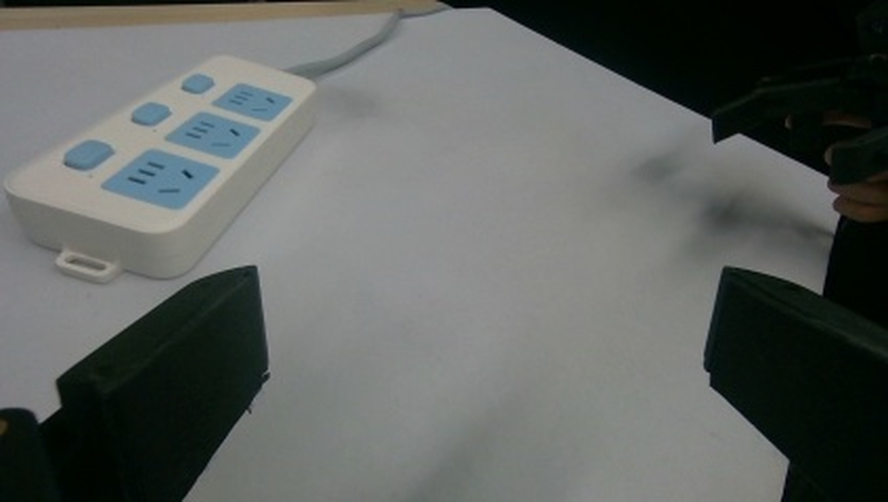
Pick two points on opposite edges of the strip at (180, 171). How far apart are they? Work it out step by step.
Physical size ≈ 15.9 cm
Edge pixels: (55, 246), (315, 93)
Apparent size = √((315 - 55)² + (246 - 93)²) = 302 px
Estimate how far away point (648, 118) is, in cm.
48.2
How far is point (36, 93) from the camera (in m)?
0.265
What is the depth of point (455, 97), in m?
0.400
